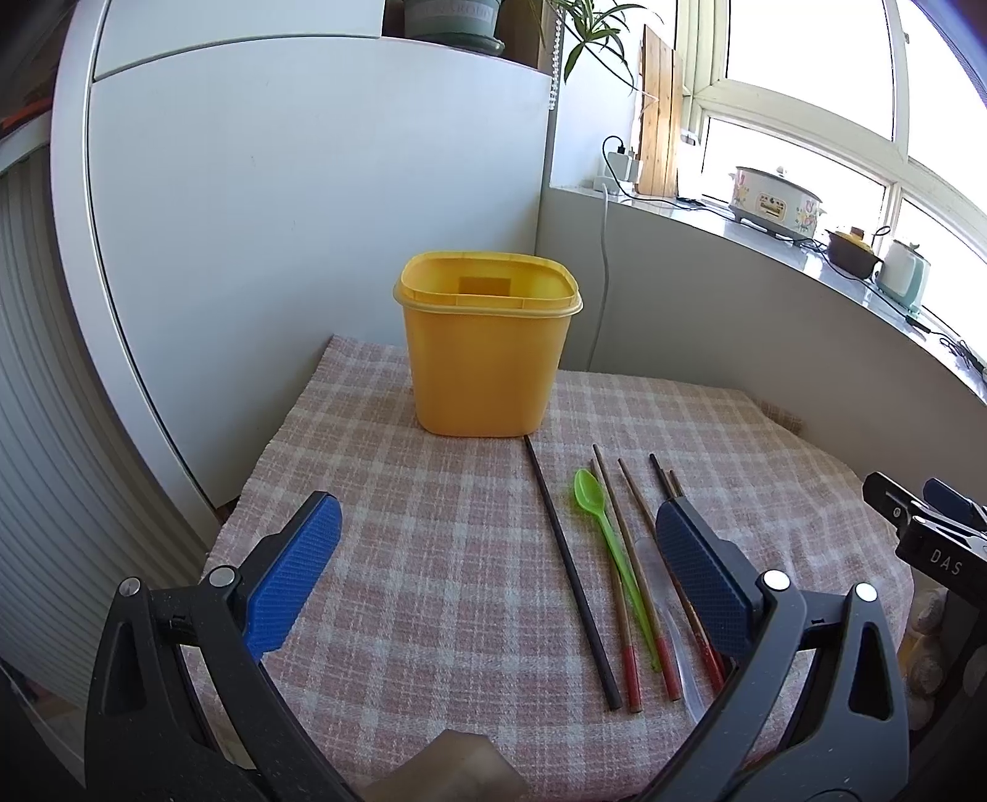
For a 20 centimetres opening, is the yellow bin narrow enough?
Yep.

How long is the yellow bin physically?
Roughly 17 centimetres.

How much distance separates the camera from the yellow bin?
Roughly 26 centimetres.

How far away from the viewer does the green spoon sit?
Roughly 28 centimetres.

Camera-to-black chopstick @ (611, 691) range?
Roughly 17 centimetres.

